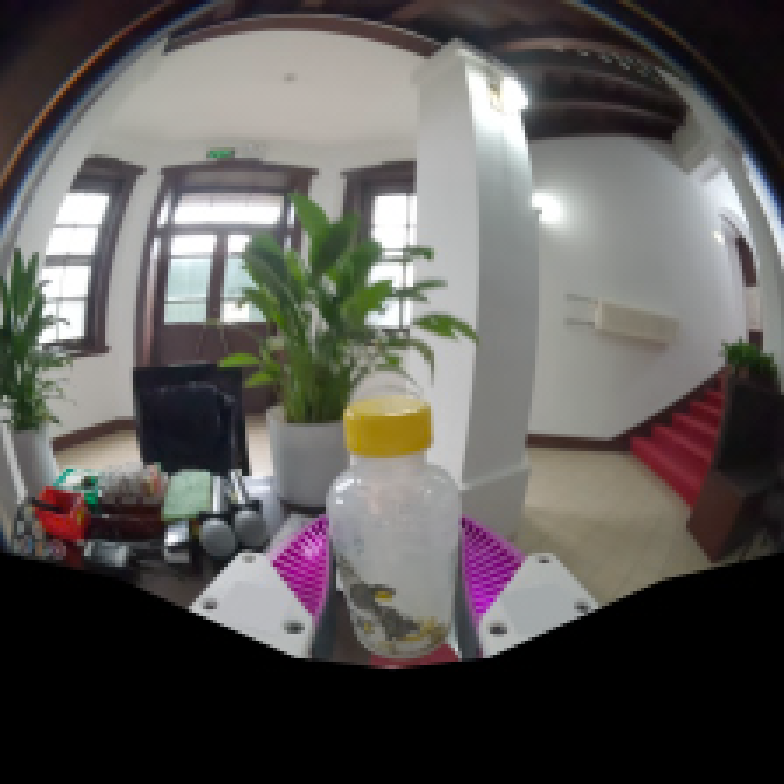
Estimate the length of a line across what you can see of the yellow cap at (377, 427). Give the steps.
Real span ≈ 3.0 cm
Edge pixels: (344, 427), (432, 427)
Span in the image = 432 − 344 = 88 px
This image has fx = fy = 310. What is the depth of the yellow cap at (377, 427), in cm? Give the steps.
Distance = focal length × real span ÷ span in the image = 310 × 3.0 ÷ 88 = 10.6 cm
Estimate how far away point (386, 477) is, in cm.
10.2
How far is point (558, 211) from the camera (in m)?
2.423
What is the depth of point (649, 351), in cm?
228.3
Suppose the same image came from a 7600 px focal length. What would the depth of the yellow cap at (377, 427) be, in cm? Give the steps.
Distance = focal length × real span ÷ span in the image = 7600 × 3.0 ÷ 88 = 259.1 cm
